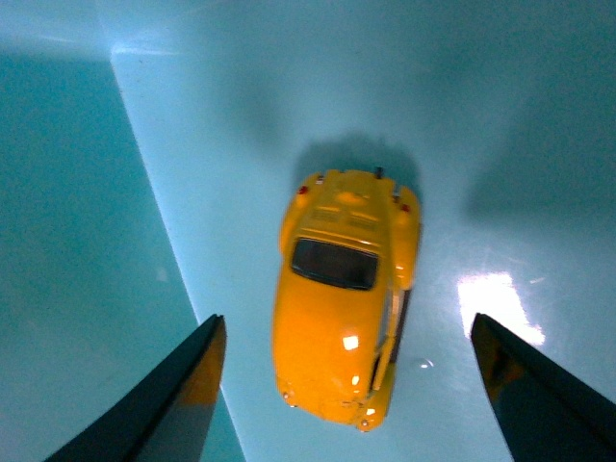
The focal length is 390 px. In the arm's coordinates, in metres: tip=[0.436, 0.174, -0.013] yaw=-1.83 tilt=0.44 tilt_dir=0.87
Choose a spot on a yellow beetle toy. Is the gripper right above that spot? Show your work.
Yellow beetle toy: at (345, 294)
Where the gripper would land: (353, 298)
Gap right in the image: about -0.002 m
Gap up in the image: about 0.001 m
Image right, in the arm's axes = (cos(yaw), sin(yaw)) = (cos(-1.83), sin(-1.83)) = (-0.256, -0.967)
Image up, in the arm's axes = (-sin(yaw), cos(yaw)) = (0.967, -0.256)
Move = gap right * image right + gap up * image up = -0.002 * (-0.256, -0.967) + 0.001 * (0.967, -0.256) = (0.001, 0.002) m
New position = tip + move = (0.436, 0.174) + (0.001, 0.002) = (0.437, 0.176) m
Distance to move = sqrt(0.001^2 + 0.002^2) = 0.002 m
Lined up (within 0.02 m)? 0.002 < 0.02, so yes
